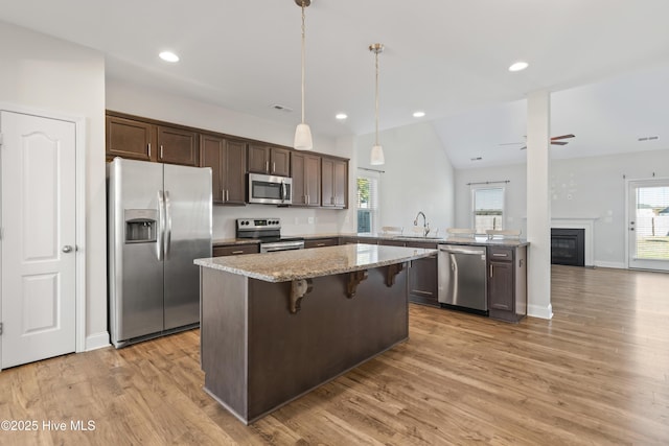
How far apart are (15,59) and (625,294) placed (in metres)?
7.86

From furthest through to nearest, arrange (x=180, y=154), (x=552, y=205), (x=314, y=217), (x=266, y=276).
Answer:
(x=552, y=205), (x=314, y=217), (x=180, y=154), (x=266, y=276)

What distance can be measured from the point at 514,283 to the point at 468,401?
2017 mm

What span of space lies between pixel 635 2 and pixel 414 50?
1.55m

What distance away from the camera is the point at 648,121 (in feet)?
20.7

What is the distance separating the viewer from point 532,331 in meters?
3.52

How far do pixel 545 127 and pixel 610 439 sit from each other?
329cm

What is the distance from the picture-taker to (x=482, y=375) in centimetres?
255

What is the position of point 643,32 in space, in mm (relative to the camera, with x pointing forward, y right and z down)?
(2725, 2523, -1554)

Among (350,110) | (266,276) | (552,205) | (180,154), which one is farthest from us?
(552,205)

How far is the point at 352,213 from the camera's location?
6.25 meters

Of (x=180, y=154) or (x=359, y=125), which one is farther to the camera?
(x=359, y=125)

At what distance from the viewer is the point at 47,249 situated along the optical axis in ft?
9.33

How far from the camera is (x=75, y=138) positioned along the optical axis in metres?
2.96

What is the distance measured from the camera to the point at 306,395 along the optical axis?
2268 millimetres

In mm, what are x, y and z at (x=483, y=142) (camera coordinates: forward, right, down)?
(8297, 3706, -2002)

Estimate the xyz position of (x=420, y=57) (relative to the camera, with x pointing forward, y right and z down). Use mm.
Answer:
(3176, 821, -1573)

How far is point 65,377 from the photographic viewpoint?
2.52 meters

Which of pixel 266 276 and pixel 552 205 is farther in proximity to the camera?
pixel 552 205

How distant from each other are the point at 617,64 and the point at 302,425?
426cm

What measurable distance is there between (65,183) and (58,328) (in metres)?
1.26

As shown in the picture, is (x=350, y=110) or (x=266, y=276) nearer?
(x=266, y=276)

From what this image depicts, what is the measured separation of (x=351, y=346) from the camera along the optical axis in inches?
105
